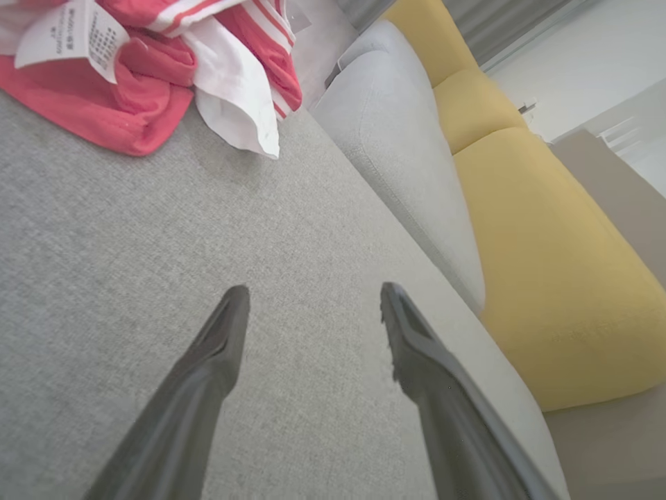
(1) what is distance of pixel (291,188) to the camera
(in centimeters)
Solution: 26.6 cm from the camera.
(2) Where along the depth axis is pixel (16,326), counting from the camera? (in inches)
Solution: The depth is 4.2 in.
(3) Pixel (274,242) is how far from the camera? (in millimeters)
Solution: It's roughly 220 mm from the lens.
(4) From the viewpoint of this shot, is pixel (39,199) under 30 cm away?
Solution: Yep
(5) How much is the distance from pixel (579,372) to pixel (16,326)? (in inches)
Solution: Around 39.2 in.
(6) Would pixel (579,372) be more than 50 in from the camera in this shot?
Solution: Nope
